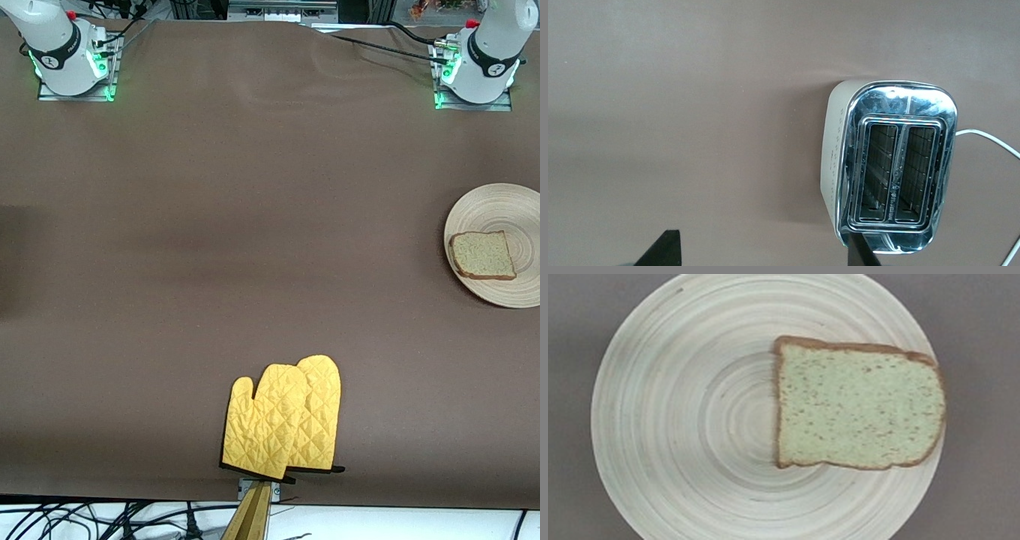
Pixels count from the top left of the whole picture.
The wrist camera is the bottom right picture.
Input: Would the bread at x=858, y=404 make it through a 34 centimeters-wide passage? True or false?
Output: true
Input: How far from the camera would you say the bread at x=858, y=404 is in cm?
Output: 48.2 centimeters
